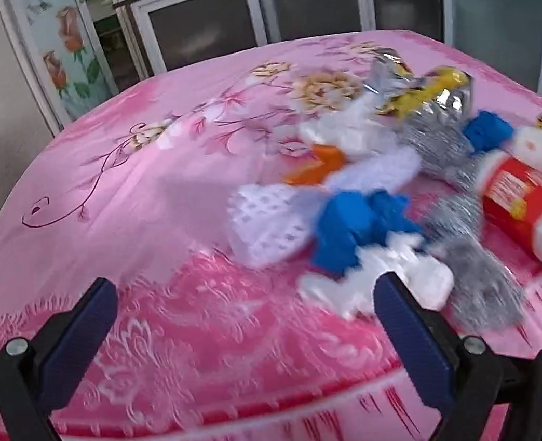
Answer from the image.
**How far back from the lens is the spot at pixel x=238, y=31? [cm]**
104.4 centimeters

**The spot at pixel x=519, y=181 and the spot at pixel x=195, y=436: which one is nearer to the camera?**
the spot at pixel x=195, y=436

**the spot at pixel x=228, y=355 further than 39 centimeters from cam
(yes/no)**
no

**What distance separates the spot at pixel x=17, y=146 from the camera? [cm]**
120.5 centimeters

